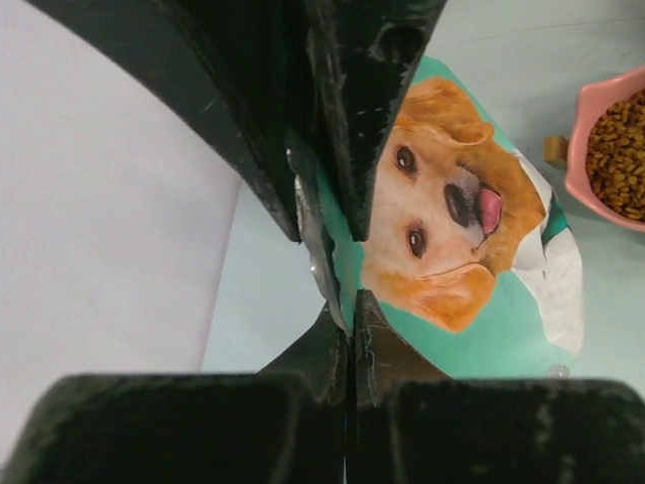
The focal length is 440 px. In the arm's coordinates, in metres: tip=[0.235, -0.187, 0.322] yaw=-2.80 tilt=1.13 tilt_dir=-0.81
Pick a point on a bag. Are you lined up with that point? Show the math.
Bag: pixel (453, 182)
Going straight down, the gripper lands at: (586, 289)
Gap right in the picture ≈ 0.004 m
Gap up in the picture ≈ 0.052 m
Picture right, in the arm's axes = (cos(yaw), sin(yaw)) = (cos(-2.80), sin(-2.80)) = (-0.942, -0.335)
Picture up, in the arm's axes = (-sin(yaw), cos(yaw)) = (0.335, -0.942)
Move = gap right × picture right + gap up × picture up = 0.004 × (-0.942, -0.335) + 0.052 × (0.335, -0.942) = (0.014, -0.050) m
Goal = tip + move = (0.235, -0.187) + (0.014, -0.050) = (0.249, -0.237) m
Length of the move = √(0.014² + (-0.050)²) = 0.052 m
Lined up (within 0.02 m)? 0.052 ≥ 0.02, so no
